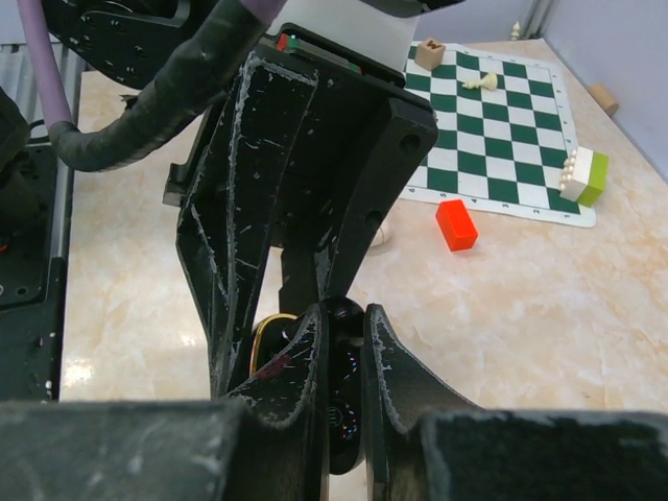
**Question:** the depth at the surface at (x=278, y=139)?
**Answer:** 14.7 cm

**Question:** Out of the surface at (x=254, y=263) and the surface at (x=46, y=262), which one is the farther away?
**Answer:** the surface at (x=46, y=262)

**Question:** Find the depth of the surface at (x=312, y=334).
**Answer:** 11.4 cm

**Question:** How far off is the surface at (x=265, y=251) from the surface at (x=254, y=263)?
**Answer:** 0.6 cm

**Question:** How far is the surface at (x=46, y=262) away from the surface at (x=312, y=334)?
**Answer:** 41.8 cm

